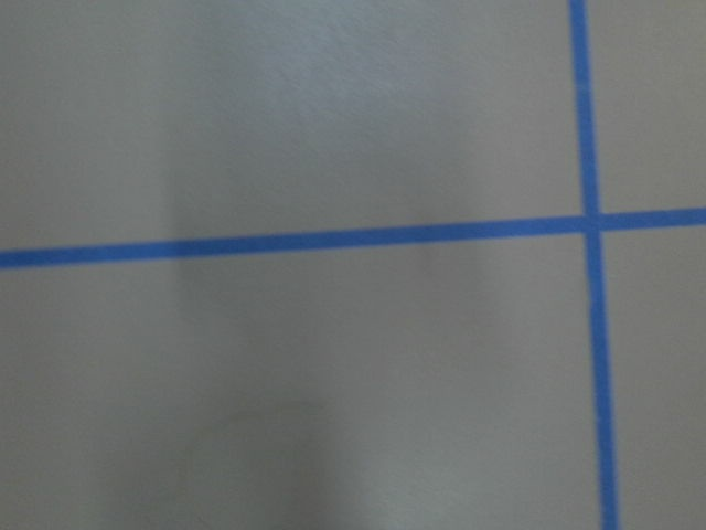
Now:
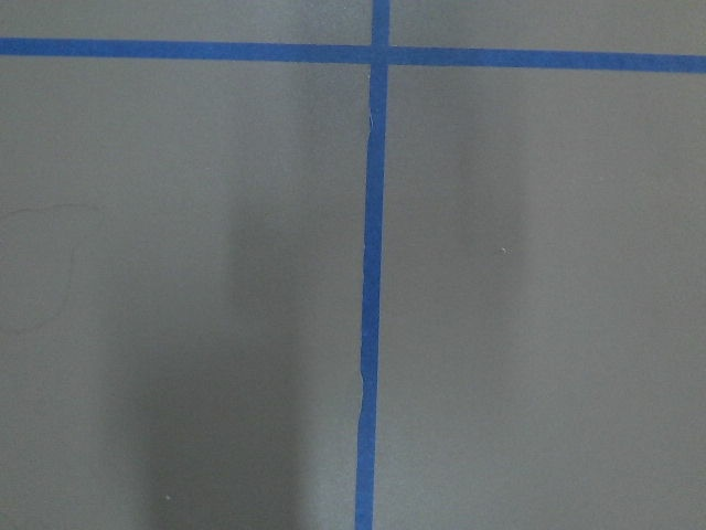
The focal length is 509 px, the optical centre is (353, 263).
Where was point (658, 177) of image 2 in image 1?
out of view
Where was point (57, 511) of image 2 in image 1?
out of view
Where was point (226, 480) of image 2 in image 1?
out of view
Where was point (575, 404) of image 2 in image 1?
out of view
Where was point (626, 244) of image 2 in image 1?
out of view
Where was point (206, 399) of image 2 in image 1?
out of view
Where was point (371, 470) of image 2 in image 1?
out of view
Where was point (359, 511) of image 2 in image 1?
out of view
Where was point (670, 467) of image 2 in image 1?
out of view
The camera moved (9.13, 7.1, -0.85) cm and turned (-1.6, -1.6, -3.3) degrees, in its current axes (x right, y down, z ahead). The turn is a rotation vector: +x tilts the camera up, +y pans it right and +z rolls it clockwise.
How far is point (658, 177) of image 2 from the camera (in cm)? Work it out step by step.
Same point in image 1: out of view, so can't triangulate
Depth: about 29.5 cm
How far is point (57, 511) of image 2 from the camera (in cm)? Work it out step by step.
Same point in image 1: out of view, so can't triangulate
Depth: about 29.2 cm
